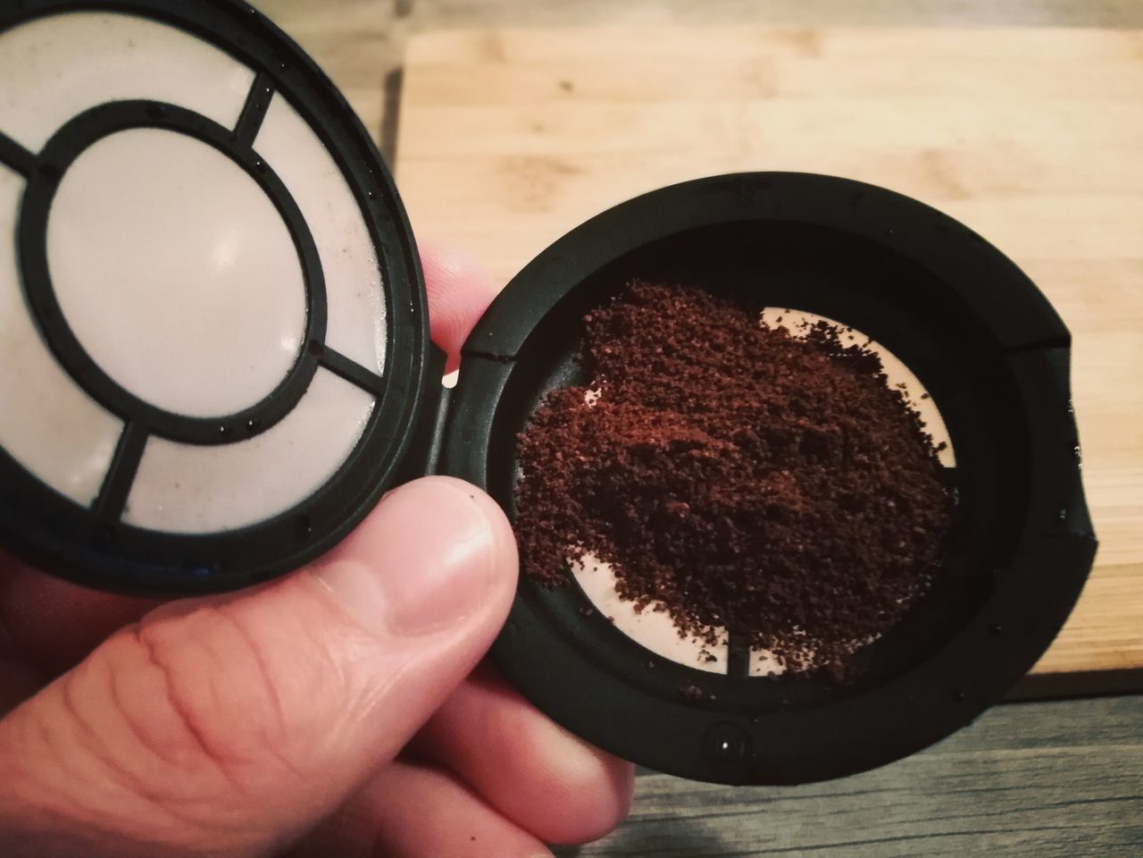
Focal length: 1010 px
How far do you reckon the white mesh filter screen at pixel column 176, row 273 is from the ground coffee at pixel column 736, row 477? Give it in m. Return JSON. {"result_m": 0.063}
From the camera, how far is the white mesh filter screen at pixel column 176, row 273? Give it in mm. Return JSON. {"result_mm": 99}
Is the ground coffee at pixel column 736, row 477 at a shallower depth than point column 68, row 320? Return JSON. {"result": false}
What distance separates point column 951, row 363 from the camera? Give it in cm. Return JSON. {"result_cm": 12.4}
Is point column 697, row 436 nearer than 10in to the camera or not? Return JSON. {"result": true}
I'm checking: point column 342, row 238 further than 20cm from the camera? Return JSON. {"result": false}
